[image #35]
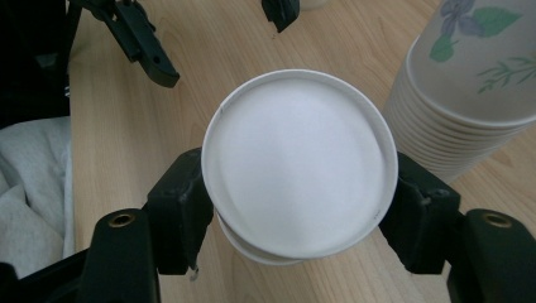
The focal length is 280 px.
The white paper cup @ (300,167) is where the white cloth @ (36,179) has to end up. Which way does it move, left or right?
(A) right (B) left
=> A
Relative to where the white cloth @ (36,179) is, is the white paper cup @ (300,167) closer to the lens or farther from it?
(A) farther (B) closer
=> B
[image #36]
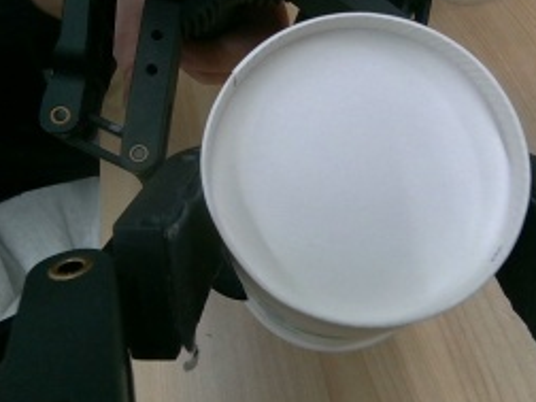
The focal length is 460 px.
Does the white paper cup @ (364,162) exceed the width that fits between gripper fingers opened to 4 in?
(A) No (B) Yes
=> A
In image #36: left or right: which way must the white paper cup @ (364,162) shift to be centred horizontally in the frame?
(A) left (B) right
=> A
